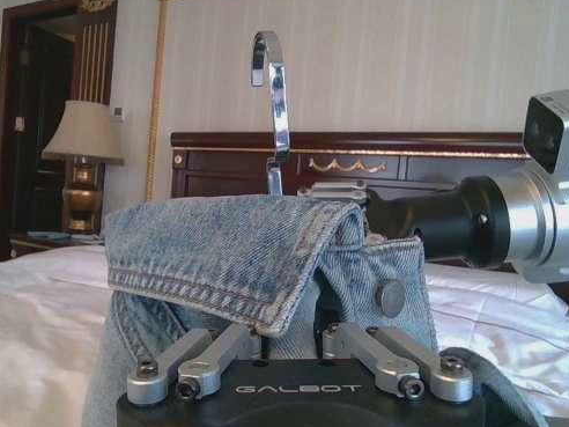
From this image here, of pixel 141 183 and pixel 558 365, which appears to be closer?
pixel 558 365

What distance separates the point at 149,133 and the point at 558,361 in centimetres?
219.4

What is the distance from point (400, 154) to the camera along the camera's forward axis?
1897 mm

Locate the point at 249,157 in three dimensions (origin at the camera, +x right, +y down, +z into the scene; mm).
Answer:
(-174, -266, 2194)

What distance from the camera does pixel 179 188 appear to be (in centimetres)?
236.3

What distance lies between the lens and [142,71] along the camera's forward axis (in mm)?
2522

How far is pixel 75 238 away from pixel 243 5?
4.646ft

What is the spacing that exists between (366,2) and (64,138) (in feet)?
5.15

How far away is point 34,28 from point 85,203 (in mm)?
1723

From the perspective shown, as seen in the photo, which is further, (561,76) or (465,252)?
(561,76)

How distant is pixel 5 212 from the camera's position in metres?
3.18

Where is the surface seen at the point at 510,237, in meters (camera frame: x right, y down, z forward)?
(0.152, 0.017, 0.317)

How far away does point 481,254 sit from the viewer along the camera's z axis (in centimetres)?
32.7

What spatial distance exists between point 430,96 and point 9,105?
2861 millimetres

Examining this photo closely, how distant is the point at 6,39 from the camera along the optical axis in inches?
122.59

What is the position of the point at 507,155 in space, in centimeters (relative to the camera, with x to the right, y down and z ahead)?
(82.4, -21.5, 173.8)

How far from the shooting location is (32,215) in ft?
10.96

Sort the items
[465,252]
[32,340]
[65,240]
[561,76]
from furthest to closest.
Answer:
[65,240]
[561,76]
[32,340]
[465,252]

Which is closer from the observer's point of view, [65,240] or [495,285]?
[495,285]

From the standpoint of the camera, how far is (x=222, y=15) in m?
2.29

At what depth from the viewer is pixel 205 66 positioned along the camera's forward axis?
233.3cm

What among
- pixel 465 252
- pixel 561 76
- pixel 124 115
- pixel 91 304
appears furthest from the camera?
pixel 124 115

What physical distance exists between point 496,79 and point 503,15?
0.24 meters
